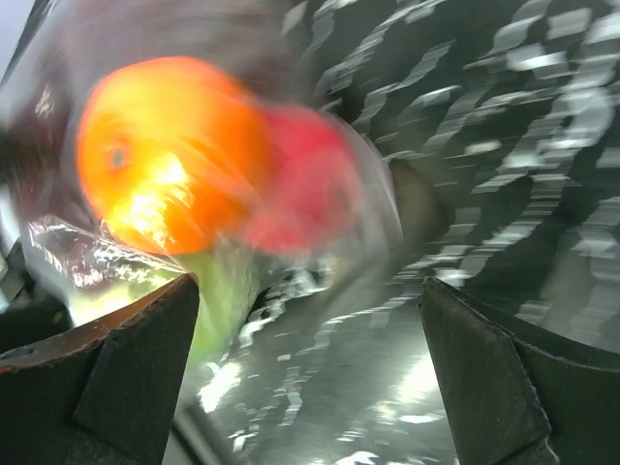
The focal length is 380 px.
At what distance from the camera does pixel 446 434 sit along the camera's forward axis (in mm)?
210

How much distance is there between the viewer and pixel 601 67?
177 millimetres

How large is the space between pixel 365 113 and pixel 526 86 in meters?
0.09

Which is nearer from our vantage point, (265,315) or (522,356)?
(522,356)

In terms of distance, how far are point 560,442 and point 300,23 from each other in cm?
25.3

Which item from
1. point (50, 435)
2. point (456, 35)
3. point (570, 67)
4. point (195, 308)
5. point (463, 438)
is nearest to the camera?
point (50, 435)

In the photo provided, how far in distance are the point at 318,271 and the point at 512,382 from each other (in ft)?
0.54

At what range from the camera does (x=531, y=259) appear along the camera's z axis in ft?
0.63

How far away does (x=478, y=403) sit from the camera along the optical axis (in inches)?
3.84

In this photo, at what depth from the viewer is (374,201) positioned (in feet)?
0.73

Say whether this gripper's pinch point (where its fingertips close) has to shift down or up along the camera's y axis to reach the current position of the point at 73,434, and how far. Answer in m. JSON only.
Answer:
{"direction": "down", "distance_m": 0.018}

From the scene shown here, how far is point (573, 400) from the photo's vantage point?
6.2cm

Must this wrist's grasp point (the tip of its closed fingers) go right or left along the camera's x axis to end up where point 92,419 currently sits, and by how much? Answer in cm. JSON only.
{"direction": "left", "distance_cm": 4.3}

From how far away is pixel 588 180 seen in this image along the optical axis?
0.18 meters

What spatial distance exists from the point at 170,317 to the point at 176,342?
0.01 metres

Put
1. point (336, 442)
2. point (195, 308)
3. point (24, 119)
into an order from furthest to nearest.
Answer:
point (24, 119) → point (336, 442) → point (195, 308)

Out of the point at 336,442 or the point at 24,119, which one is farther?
the point at 24,119

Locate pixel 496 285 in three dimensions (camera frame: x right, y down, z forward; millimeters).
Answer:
(96, 25, 198)

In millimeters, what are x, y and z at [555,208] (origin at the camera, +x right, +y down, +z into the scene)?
(120, -14, 186)

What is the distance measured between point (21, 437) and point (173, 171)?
0.10 meters

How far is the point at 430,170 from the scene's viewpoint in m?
0.21

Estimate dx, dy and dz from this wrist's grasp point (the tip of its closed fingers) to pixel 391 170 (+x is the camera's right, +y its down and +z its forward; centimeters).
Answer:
(4.7, -5.8, 7.1)

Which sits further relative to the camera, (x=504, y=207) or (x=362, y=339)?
(x=362, y=339)

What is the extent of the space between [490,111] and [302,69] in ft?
0.39

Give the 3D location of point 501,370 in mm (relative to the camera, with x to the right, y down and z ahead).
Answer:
(43, 30, 86)

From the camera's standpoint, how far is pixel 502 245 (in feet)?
0.64

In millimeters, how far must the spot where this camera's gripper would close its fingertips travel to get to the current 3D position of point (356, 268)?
86
